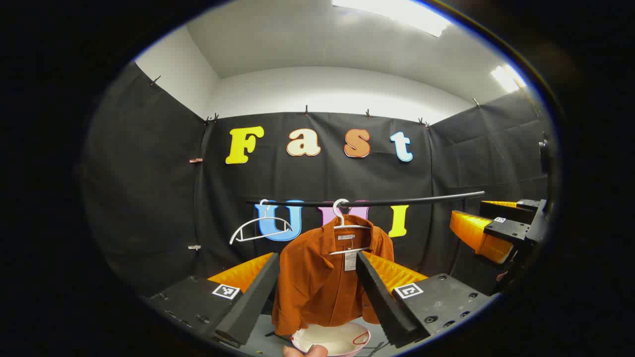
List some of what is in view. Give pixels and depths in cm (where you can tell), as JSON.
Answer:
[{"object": "orange shirt", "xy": [317, 282], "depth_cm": 41.1}, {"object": "rail", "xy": [366, 203], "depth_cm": 44.0}, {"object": "white hanger", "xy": [342, 226]}]

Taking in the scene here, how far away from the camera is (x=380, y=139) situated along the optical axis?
113.6cm

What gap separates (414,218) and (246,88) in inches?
107.42

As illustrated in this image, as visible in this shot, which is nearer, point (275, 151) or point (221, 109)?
point (275, 151)

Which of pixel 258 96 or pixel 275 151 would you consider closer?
pixel 275 151

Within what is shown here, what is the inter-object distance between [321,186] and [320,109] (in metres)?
0.777

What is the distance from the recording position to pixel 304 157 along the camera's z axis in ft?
3.659

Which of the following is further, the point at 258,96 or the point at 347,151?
the point at 258,96

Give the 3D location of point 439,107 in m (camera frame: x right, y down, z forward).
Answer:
(1.786, -1.222, 1.545)

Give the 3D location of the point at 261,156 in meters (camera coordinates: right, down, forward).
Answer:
(-0.406, -0.201, 1.102)

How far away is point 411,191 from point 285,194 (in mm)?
940

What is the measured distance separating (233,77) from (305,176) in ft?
8.225

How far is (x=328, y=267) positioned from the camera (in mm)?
405

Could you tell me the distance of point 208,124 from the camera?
1139mm

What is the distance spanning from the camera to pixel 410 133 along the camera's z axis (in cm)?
114.0

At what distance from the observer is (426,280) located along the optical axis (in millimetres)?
64

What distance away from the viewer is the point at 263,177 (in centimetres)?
107.4

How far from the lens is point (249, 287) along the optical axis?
2.85 inches
